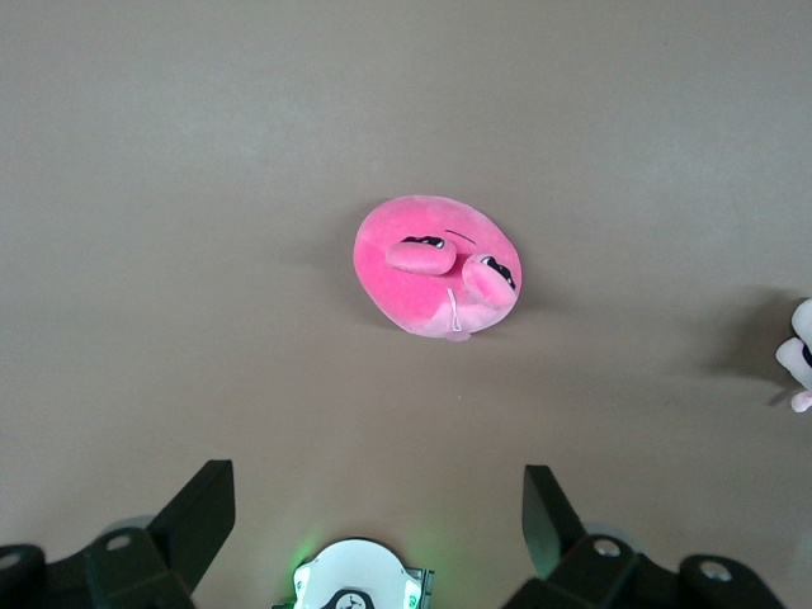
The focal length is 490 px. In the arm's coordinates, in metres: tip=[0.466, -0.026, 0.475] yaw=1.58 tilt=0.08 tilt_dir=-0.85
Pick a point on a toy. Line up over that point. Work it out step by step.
Toy: at (435, 267)
Where the gripper would land: (420, 323)
Offset right in the image ≈ 0.018 m
Offset up in the image ≈ 0.061 m
Image right, in the arm's axes = (cos(yaw), sin(yaw)) = (cos(1.58), sin(1.58)) = (-0.009, 1.000)
Image up, in the arm's axes = (-sin(yaw), cos(yaw)) = (-1.000, -0.009)
Move = offset right · image right + offset up · image up = 0.018 · (-0.009, 1.000) + 0.061 · (-1.000, -0.009) = (-0.061, 0.017) m
Goal = tip + move = (0.466, -0.026) + (-0.061, 0.017) = (0.405, -0.009) m
Length of the move = √((-0.061)² + 0.017²) = 0.063 m
Lined up before the move (within 0.02 m)? 0.063 ≥ 0.02, so no
